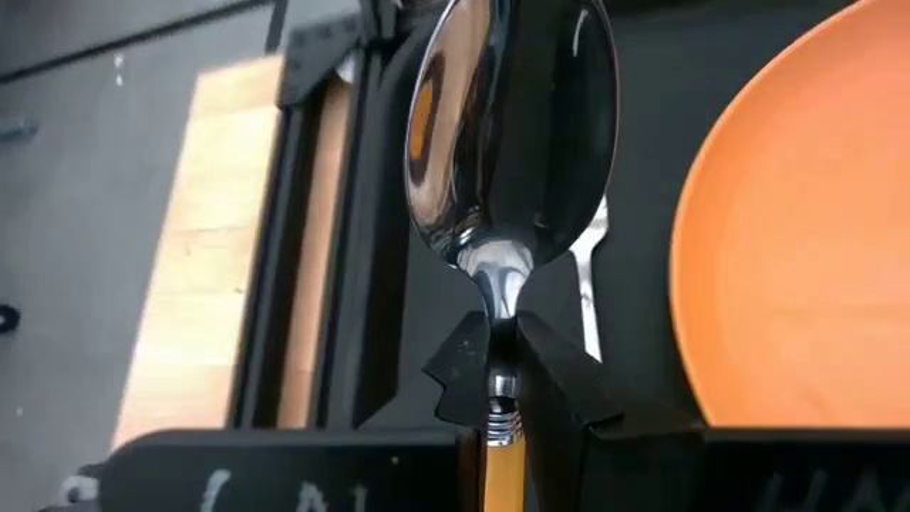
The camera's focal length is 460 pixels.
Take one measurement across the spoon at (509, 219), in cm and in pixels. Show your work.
Physical size ≈ 4.1 cm
Edges: (411, 210), (585, 227)
Size in the image = √((585 - 411)² + (227 - 210)²) = 175 px
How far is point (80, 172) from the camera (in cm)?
199.6
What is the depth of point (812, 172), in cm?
19.9
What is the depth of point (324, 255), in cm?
28.8
